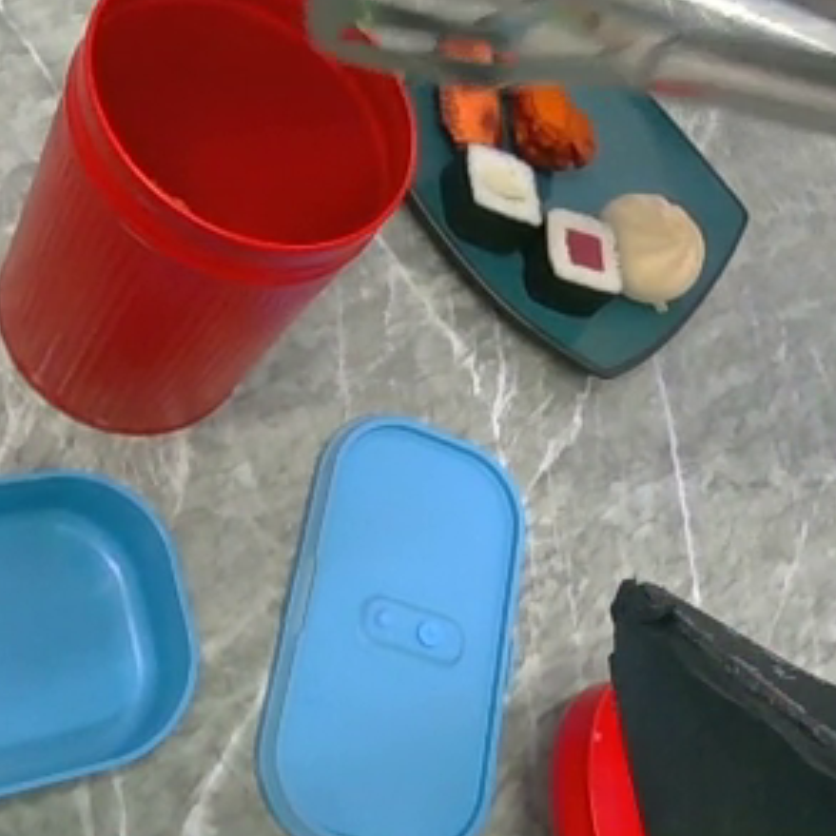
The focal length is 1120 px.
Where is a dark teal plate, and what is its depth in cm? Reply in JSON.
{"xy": [643, 149], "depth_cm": 60.6}
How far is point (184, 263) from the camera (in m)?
0.33
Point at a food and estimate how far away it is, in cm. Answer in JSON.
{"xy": [657, 235], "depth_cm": 54.8}
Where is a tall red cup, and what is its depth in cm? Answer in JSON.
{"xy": [218, 169], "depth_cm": 42.6}
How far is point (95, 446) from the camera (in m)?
0.44
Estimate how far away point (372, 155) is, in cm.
37.8
